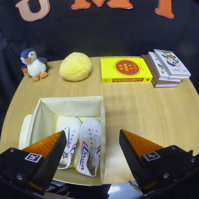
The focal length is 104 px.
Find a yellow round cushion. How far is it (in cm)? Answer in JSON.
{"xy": [75, 66], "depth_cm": 47.1}
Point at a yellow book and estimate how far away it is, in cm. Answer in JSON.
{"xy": [125, 70], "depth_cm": 51.8}
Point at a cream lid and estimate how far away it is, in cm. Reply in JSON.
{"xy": [24, 131], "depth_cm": 37.1}
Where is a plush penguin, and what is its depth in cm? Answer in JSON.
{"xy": [34, 64], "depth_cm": 52.2}
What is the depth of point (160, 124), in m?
0.34
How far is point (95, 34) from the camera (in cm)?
59.9
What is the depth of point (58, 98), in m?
0.29
